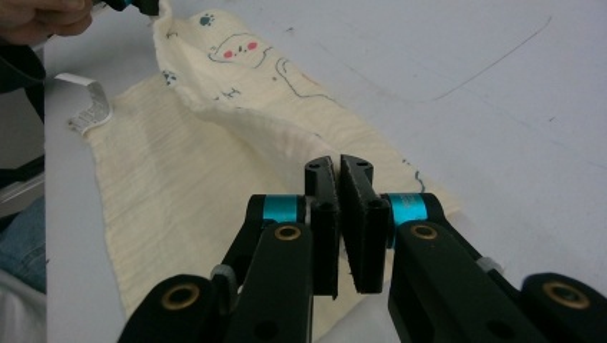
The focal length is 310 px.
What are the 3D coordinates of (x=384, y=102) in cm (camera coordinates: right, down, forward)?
(5.7, -4.8, 21.7)

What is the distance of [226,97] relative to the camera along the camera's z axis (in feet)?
0.841

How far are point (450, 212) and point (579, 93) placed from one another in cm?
11.2

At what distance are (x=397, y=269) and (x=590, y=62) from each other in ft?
0.720

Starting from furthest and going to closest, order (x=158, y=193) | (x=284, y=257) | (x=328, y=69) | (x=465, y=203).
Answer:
(x=328, y=69) → (x=158, y=193) → (x=465, y=203) → (x=284, y=257)

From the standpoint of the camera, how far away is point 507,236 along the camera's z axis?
5.84 inches

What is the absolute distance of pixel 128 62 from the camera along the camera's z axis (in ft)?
1.144

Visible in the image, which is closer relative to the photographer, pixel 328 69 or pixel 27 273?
pixel 328 69

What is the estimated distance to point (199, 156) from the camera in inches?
9.12

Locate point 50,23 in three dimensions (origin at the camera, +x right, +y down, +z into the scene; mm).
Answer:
(-241, -141, 295)

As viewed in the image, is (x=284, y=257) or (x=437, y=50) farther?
(x=437, y=50)

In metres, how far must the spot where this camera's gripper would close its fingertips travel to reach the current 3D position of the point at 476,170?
0.105

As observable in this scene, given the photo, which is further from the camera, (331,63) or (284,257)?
(331,63)

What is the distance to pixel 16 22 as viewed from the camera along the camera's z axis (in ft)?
0.917

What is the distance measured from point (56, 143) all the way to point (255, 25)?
0.743 feet

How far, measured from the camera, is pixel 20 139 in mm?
1548

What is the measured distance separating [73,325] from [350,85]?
23.7 cm

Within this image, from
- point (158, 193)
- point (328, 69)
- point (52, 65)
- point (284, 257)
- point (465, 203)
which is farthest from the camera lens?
point (52, 65)

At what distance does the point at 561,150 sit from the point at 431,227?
0.147 meters

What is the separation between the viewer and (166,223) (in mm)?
203

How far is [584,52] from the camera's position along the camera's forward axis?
0.655 feet

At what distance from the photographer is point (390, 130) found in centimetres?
20.2

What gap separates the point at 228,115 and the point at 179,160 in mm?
68

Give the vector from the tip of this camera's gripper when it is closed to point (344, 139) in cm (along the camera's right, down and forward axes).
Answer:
(1.8, -2.8, 9.3)

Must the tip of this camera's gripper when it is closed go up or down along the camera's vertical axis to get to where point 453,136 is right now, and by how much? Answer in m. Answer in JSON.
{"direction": "up", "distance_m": 0.027}

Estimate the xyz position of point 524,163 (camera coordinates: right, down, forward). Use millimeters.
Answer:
(120, -4, 167)

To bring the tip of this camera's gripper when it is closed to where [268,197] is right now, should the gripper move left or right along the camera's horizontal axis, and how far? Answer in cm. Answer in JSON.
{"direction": "left", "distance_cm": 1.9}
